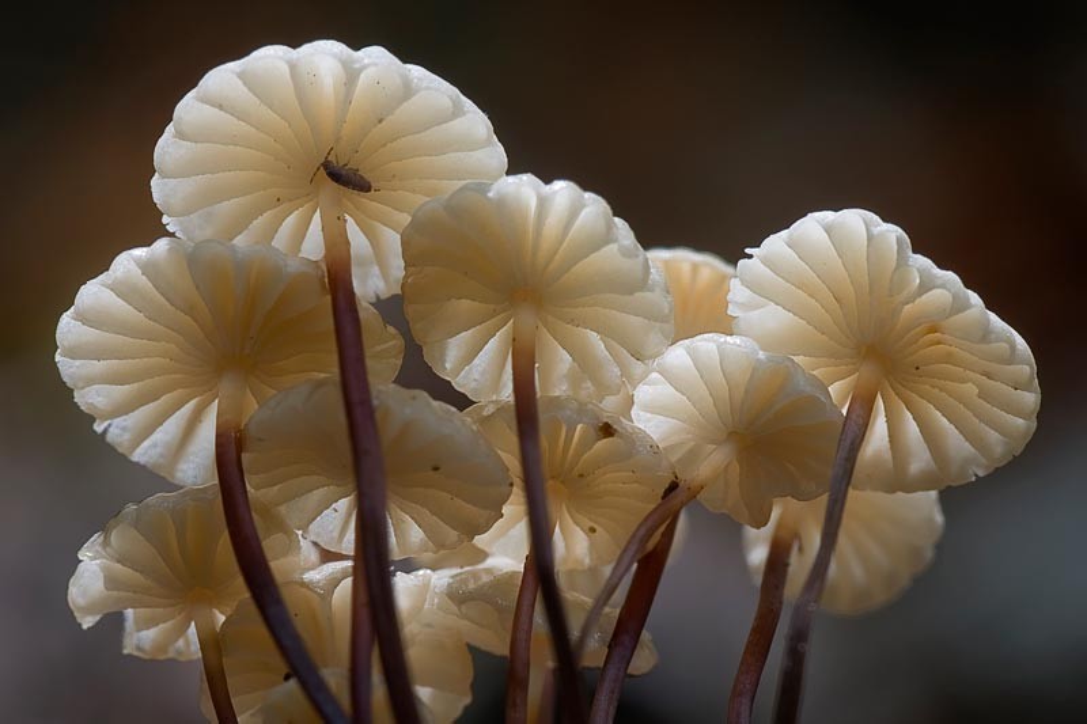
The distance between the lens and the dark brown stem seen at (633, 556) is 8 cm.
